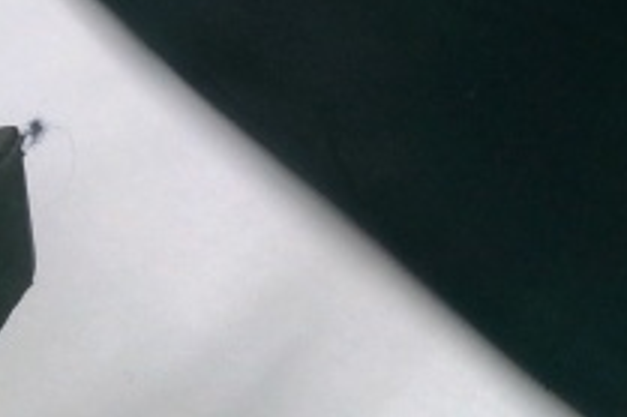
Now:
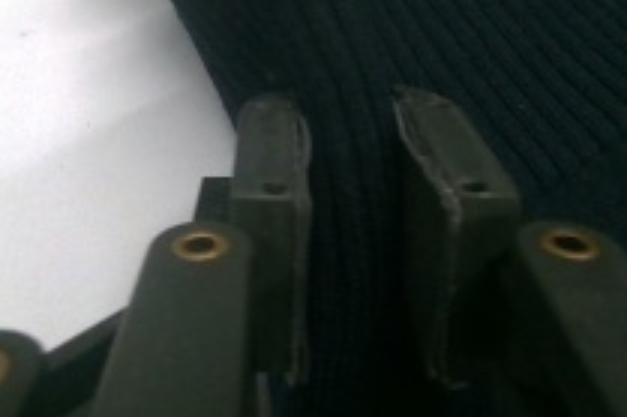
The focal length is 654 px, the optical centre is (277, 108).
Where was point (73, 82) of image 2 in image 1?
out of view
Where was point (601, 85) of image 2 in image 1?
out of view
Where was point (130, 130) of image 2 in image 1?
out of view
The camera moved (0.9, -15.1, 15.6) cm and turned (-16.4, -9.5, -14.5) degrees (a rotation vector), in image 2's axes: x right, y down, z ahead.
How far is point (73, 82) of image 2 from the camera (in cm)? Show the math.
Match in image 1: out of view, so can't triangulate
Depth by eye ≈ 11.9 cm
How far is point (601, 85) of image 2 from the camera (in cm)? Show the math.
Match in image 1: out of view, so can't triangulate
Depth by eye ≈ 9.8 cm
